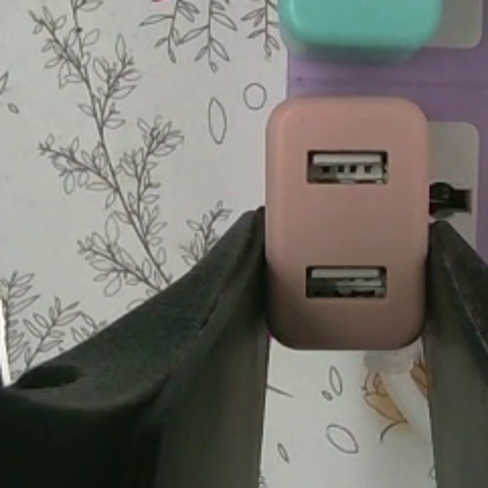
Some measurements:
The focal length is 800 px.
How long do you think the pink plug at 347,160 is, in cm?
4.0 centimetres
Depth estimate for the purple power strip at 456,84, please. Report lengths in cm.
16.9 centimetres
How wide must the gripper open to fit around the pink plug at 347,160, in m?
0.026 metres
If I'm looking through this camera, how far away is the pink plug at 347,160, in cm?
12.4 centimetres
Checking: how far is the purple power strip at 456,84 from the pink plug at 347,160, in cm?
5.3 centimetres
